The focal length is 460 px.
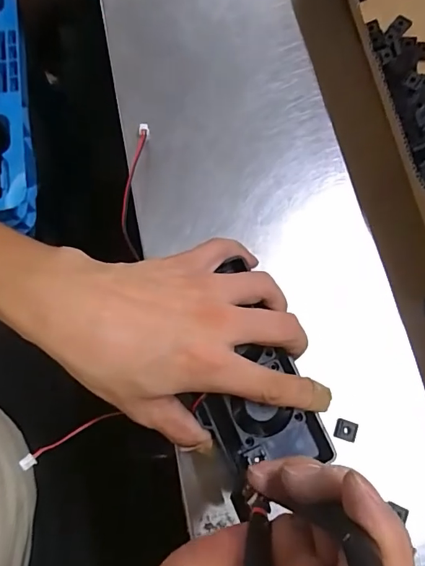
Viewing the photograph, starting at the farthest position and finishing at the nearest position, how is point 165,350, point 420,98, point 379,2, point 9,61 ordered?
point 9,61
point 379,2
point 420,98
point 165,350

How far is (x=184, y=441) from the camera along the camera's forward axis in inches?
10.53

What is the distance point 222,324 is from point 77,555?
327 mm

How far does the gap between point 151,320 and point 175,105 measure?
21.3 centimetres

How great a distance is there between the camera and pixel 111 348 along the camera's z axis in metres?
0.229

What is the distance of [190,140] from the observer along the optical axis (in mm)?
367

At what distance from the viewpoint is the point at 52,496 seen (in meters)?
0.466

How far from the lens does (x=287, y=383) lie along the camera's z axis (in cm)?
26.0

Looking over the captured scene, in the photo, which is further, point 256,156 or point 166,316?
point 256,156

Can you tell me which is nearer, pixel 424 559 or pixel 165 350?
pixel 165 350

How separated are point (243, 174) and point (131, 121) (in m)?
0.098

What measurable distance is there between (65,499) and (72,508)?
0.011 meters

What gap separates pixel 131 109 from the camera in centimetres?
36.9

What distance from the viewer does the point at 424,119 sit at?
34.9 cm

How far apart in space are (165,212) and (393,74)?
20.8 centimetres

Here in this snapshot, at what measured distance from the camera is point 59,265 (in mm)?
250

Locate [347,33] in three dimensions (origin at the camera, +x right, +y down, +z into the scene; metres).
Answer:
(0.132, -0.242, 0.447)

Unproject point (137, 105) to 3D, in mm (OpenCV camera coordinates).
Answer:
(-59, -141, 372)

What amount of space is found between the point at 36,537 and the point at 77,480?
59 mm

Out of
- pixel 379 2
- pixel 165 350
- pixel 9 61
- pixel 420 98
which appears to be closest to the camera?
pixel 165 350

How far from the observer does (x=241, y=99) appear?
0.372m

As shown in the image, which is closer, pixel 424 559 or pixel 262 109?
pixel 424 559

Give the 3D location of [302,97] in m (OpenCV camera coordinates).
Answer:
(0.074, -0.152, 0.378)
